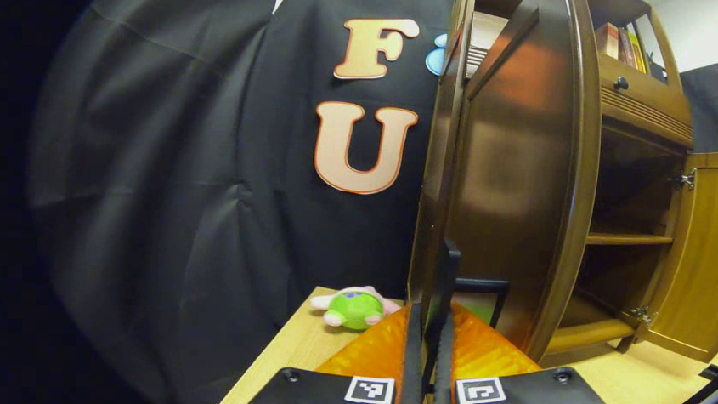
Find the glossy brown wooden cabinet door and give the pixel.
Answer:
[519,160]

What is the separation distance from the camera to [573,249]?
9.9 centimetres

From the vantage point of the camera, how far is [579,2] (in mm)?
79

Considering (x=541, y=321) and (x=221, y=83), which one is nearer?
(x=541, y=321)

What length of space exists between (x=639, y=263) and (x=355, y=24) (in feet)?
4.213

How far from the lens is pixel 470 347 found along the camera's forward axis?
0.091 m

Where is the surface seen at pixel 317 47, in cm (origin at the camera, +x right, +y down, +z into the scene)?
(-19.4, -64.3, 86.8)

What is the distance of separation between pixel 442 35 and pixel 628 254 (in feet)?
3.440

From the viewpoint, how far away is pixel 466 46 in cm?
31.3

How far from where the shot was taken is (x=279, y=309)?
3.191ft

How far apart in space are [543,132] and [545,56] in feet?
0.205

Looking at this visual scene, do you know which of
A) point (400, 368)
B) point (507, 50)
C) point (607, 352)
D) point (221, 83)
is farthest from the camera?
point (221, 83)

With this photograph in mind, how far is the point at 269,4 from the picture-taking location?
76.6 cm

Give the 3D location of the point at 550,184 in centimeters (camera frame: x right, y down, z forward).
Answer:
(10.2, -0.9, 12.0)

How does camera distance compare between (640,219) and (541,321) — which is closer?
(541,321)

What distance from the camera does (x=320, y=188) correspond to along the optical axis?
0.933 m

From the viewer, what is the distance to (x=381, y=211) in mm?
904
